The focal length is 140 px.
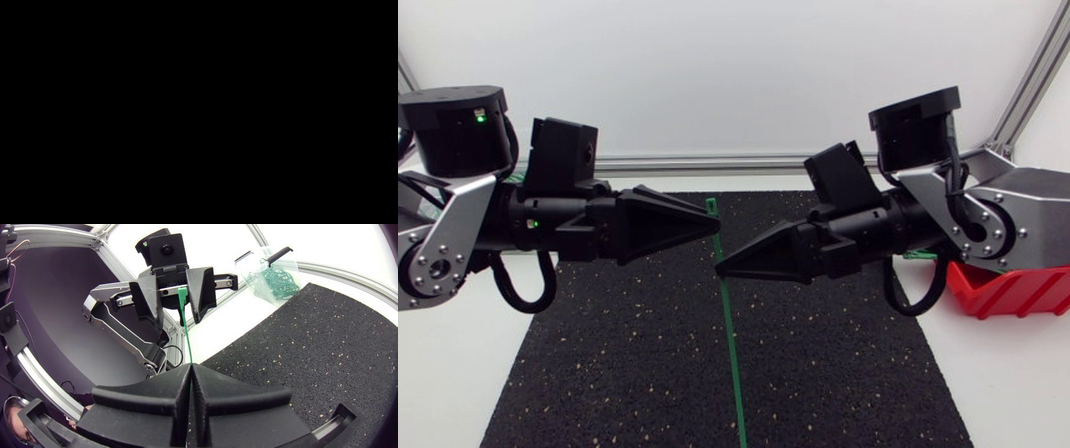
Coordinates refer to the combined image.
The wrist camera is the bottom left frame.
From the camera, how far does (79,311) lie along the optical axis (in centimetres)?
130.2

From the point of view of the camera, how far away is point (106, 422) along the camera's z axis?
0.096 feet

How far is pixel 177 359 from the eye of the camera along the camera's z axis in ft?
1.847

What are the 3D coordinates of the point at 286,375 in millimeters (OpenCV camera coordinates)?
(199, 100, 243)

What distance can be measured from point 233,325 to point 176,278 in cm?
42.8

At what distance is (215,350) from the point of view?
504mm

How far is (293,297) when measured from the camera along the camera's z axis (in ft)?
1.286

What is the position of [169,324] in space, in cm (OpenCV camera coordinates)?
(-13.5, -2.6, 79.6)

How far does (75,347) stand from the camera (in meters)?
1.078

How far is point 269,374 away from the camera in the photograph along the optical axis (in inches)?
10.90

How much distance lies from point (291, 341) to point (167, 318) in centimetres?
63.4

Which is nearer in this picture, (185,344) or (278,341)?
(278,341)

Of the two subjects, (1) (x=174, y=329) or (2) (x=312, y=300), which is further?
(1) (x=174, y=329)

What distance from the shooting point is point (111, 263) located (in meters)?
0.615

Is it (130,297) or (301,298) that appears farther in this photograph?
(301,298)

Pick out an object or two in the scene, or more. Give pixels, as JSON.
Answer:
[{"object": "tie", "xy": [185, 330]}, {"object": "transparent bin", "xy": [274, 277]}]

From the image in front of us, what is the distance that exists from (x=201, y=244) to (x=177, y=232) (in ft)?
0.479

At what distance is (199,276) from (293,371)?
0.891 feet
